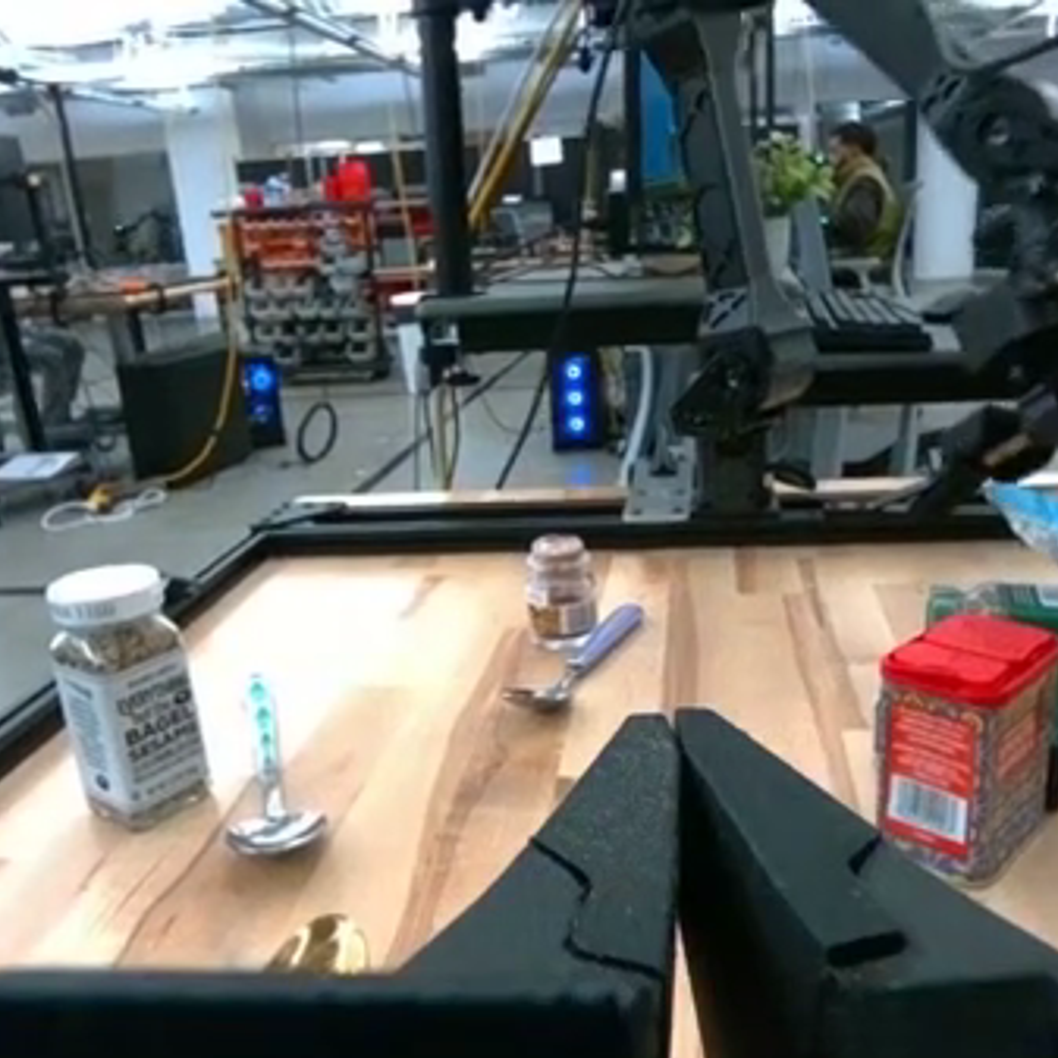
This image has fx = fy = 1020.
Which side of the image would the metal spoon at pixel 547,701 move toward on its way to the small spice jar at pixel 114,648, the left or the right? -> Left.
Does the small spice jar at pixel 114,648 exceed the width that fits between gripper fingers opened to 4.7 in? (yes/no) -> No.
